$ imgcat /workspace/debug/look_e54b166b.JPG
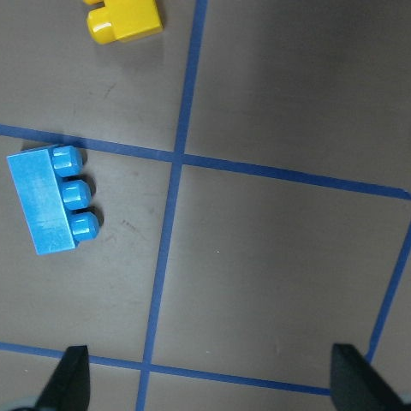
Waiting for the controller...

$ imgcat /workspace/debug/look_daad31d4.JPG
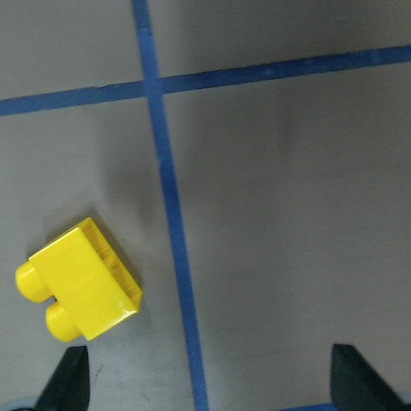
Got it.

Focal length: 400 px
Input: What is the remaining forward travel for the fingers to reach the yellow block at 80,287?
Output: Roughly 7.8 centimetres
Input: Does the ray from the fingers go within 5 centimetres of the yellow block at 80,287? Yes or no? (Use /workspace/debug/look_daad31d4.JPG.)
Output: No
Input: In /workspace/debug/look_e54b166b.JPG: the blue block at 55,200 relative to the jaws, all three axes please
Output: 12.6 centimetres to the left, 4.1 centimetres up, 19.9 centimetres forward
